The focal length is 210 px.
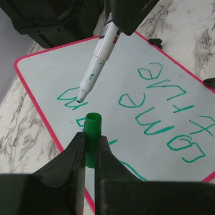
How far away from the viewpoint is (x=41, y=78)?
1.164 ft

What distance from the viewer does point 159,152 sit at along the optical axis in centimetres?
27.7

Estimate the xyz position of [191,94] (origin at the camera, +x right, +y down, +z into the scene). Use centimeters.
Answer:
(14.3, -2.2, 35.8)

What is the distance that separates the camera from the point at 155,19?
51.7 cm

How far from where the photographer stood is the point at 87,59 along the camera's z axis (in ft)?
1.310

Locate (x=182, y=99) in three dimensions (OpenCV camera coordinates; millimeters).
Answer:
(123, -12, 348)

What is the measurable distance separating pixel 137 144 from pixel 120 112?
6.0cm

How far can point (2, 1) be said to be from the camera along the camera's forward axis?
47.6cm

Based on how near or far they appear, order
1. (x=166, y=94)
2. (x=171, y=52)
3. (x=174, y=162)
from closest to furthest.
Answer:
(x=174, y=162) → (x=166, y=94) → (x=171, y=52)

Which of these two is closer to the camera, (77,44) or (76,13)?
(77,44)

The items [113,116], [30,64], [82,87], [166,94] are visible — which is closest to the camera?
[82,87]

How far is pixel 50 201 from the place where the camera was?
4.7 cm

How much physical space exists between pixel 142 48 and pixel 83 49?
0.122 m

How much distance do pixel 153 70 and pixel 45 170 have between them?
344 mm

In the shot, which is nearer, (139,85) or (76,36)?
(139,85)

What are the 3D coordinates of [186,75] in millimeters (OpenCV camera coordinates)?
(146, -60, 391)

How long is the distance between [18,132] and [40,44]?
0.264 meters

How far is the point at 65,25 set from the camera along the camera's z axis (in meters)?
0.479

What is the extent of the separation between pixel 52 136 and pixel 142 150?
4.83 inches

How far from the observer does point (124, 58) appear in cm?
41.2

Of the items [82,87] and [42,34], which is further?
[42,34]

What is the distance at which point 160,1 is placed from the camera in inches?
21.09

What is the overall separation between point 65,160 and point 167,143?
22.1 cm
